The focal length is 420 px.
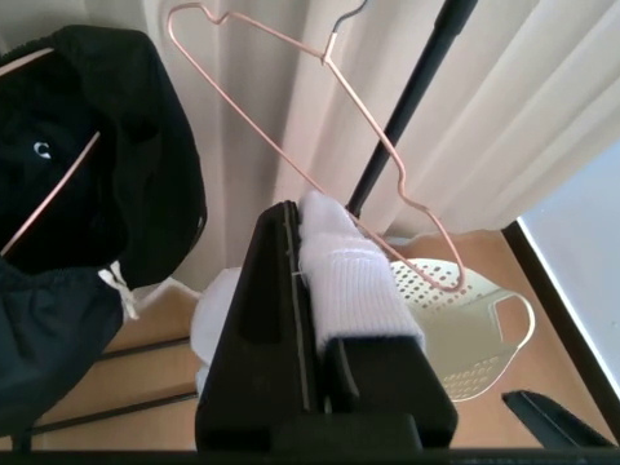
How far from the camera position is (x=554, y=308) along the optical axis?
1.587m

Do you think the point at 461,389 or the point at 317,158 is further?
the point at 461,389

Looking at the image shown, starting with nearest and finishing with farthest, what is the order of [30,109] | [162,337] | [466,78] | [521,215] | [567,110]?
[30,109], [466,78], [567,110], [162,337], [521,215]

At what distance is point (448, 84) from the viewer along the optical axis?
843mm

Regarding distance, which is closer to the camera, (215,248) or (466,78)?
(466,78)

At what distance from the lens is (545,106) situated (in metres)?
1.023

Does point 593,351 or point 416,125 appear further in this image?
point 593,351

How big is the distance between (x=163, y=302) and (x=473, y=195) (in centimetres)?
105.6

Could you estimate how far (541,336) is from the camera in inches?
62.01

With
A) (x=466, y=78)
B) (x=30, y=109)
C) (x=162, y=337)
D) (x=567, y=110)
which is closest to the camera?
(x=30, y=109)

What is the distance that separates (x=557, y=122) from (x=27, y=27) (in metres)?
1.145

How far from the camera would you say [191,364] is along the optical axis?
4.193 feet

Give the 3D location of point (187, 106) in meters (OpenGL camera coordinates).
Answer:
(-0.215, 0.221, -0.722)

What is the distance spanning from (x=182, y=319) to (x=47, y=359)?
3.111 ft

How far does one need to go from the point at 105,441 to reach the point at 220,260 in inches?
23.71

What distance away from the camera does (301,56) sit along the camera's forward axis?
65.1 centimetres

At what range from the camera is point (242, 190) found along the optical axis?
1.000 m

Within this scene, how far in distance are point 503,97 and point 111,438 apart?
1.306 metres

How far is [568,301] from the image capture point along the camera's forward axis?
5.044 ft

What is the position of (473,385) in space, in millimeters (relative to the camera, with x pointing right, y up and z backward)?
(441, -419, -1198)

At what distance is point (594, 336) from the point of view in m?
1.472

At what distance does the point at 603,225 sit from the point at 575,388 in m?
0.556

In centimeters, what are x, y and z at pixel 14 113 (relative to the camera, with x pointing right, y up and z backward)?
(-26.4, 10.7, -35.0)
